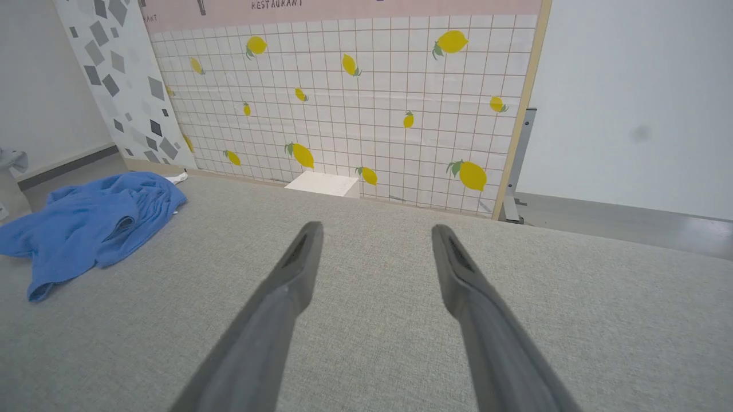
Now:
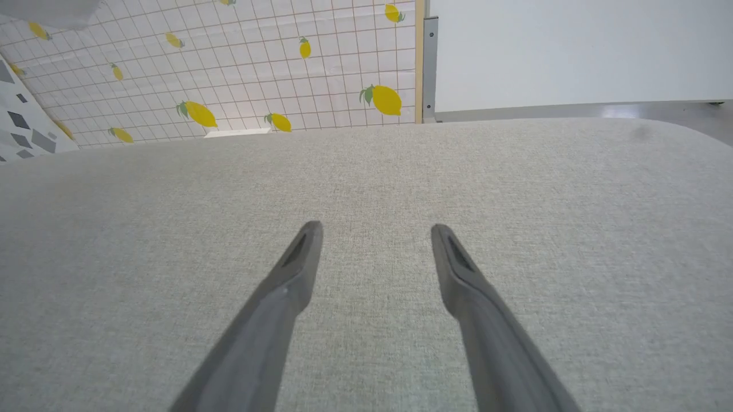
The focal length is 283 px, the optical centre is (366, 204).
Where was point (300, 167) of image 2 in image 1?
[421, 253]
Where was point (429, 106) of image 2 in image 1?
[511, 185]
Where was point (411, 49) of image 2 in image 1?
[507, 136]
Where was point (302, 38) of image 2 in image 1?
[408, 111]
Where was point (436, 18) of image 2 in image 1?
[534, 110]
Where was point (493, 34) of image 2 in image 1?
[591, 132]
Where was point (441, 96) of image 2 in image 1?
[525, 178]
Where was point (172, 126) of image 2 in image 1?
[276, 160]
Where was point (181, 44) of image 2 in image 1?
[305, 99]
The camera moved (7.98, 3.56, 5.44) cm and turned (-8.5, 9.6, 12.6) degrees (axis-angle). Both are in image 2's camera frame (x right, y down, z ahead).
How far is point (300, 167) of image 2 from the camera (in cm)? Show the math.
Match in image 1: (421, 253)
Lens distortion: small
Corrected for the turn = (421, 253) rotated by (8.5, -9.6, -12.6) degrees = (377, 203)
Parallax in x = 377 - 300 = 77 px
Pixels from centre = 377 - 366 = 11 px
Depth = (focal length × move right - pixels from centre × move ahead) / parallax = (283 × 7.98 - 11 × 5.44) / 77 = (2258.34 - 59.84) / 77 = 2198.5 / 77 = 28.6 cm
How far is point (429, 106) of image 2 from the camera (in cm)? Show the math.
Match in image 1: (511, 185)
Lens distortion: small
Corrected for the turn = (511, 185) rotated by (8.5, -9.6, -12.6) degrees = (447, 120)
Parallax in x = 447 - 429 = 18 px
Pixels from centre = 447 - 366 = 81 px
Depth = (focal length × move right - pixels from centre × move ahead) / parallax = (283 × 7.98 - 81 × 5.44) / 18 = (2258.34 - 440.64) / 18 = 1817.7 / 18 = 101.0 cm
